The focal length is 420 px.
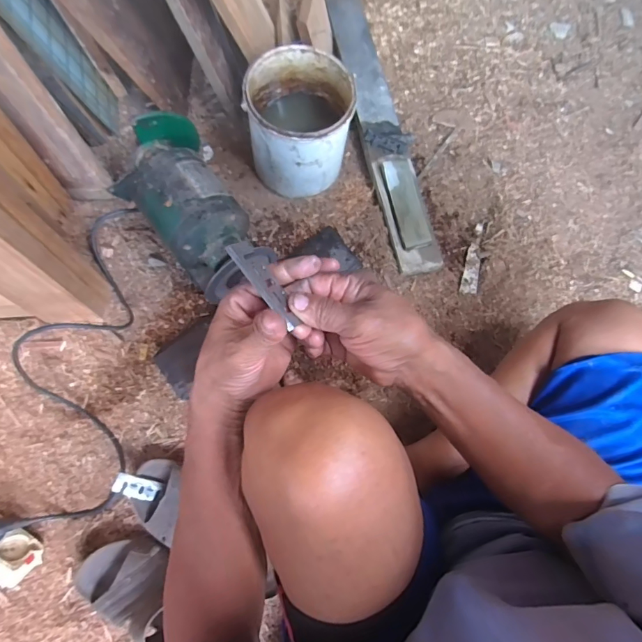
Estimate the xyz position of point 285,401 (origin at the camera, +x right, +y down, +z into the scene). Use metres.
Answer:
(-0.026, 0.060, 0.312)

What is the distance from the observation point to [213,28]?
749 mm

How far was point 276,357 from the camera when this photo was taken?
38.8 centimetres

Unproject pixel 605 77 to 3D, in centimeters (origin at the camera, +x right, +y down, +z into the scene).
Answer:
(63.0, -53.9, 92.3)

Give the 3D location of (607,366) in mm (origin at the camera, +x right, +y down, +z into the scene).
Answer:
(345, 55, 504)

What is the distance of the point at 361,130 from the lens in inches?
32.36

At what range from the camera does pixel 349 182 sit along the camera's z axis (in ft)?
2.71

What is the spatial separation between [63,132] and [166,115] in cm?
17.8

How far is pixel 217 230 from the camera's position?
60.0cm

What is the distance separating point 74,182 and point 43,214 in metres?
0.09

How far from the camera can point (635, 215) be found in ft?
2.68

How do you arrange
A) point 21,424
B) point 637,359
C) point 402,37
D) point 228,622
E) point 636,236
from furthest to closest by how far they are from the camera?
1. point 402,37
2. point 636,236
3. point 21,424
4. point 637,359
5. point 228,622

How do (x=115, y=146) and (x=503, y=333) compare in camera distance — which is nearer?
(x=503, y=333)

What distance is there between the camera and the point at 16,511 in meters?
0.69

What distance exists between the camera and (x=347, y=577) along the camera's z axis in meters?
0.29

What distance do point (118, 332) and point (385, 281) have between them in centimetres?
47.9

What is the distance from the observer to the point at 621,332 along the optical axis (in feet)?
1.72

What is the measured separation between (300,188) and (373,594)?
2.124ft

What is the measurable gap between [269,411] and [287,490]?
6.1 centimetres

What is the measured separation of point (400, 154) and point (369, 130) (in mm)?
79

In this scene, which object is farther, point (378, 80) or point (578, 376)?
point (378, 80)

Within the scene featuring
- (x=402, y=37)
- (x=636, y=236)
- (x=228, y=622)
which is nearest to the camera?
(x=228, y=622)

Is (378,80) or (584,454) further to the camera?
(378,80)
